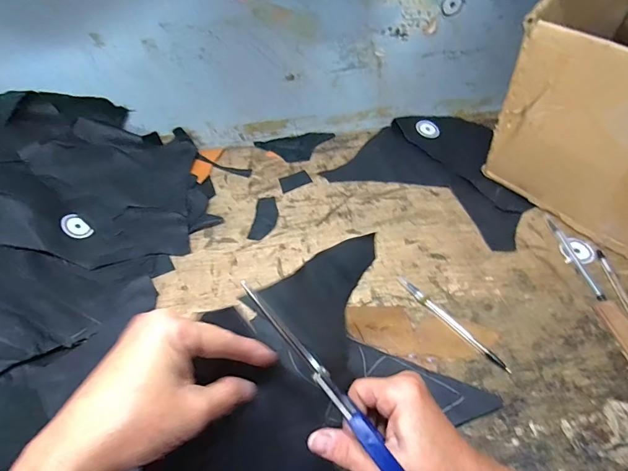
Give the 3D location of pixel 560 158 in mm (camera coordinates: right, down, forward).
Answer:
(303, -95, 480)

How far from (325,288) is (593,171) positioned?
355 mm

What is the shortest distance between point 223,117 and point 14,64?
1.021ft

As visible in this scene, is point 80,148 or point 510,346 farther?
point 80,148

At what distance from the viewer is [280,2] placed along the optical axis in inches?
22.17

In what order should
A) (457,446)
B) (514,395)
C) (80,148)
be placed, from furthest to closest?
1. (80,148)
2. (514,395)
3. (457,446)

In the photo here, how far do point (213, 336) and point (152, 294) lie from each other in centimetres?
32.1

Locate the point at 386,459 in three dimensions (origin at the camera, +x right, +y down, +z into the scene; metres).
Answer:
(0.044, 0.138, 0.241)

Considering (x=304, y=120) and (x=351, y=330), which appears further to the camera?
(x=304, y=120)

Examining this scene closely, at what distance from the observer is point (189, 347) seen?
0.696 ft

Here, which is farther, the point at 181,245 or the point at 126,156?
the point at 126,156

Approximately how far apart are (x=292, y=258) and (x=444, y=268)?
20.2 centimetres

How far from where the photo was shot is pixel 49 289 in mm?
490

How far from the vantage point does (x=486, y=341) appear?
43.9cm

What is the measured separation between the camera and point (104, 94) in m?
0.631

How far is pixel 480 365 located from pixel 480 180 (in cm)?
29.3

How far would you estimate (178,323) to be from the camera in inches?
8.38

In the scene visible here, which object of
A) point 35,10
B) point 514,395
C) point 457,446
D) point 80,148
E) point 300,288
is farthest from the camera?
point 80,148

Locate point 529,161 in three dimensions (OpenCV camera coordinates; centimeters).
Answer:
(28.7, -9.8, 51.9)

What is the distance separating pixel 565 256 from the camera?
507 mm

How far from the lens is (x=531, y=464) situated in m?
0.359

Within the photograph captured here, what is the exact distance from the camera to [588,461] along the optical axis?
35.8 centimetres

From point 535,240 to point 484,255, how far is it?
0.262 ft
